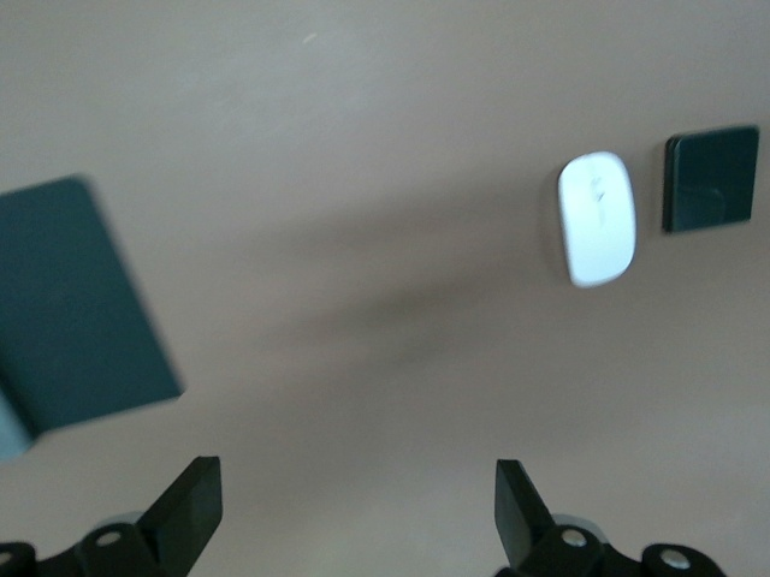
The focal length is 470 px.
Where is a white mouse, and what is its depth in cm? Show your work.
Location: (594, 185)
Opposite edges: (590, 154), (606, 281)
Size in pixels = sqrt((606 - 590)^2 + (281 - 154)^2) = 128 px
Physical size: about 11.2 cm
Depth = focal length * physical size / size in pixels = 470 * 11.2 / 128 = 41.1 cm
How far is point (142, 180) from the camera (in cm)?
37.0
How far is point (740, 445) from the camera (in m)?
0.506
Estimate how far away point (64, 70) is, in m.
0.341
